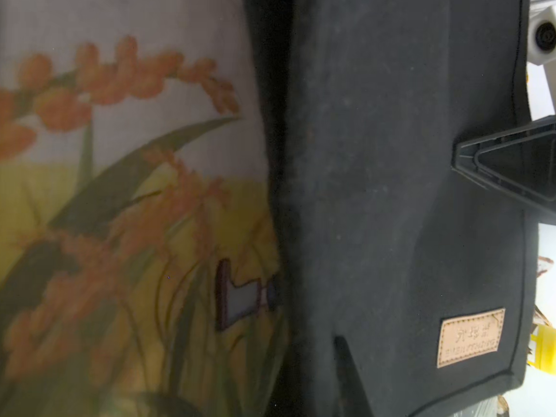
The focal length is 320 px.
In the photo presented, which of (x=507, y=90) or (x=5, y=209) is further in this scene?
(x=507, y=90)

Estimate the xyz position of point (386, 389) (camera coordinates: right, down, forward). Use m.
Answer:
(0.050, 0.076, 0.151)

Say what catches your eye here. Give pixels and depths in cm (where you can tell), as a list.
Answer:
- canvas bag [393, 138]
- printed cloth [117, 189]: 10.4 cm

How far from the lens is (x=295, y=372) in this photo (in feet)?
0.26

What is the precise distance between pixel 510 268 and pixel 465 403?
80mm

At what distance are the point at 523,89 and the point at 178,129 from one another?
0.685ft

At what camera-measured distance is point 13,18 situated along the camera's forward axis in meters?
0.09

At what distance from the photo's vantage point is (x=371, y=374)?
13.6 cm

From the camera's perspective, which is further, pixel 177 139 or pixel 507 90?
pixel 507 90

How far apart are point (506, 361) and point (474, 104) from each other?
0.529 feet

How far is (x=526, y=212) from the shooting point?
184 millimetres

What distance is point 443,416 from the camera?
0.18m

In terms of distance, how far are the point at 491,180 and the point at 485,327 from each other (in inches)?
3.39

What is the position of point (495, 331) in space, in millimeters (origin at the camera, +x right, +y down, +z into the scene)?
(139, 73, 198)

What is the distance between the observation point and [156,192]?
11.5 centimetres

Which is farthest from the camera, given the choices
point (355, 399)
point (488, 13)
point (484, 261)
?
point (484, 261)

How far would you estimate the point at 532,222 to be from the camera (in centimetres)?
19.0

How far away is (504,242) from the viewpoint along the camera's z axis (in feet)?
0.62
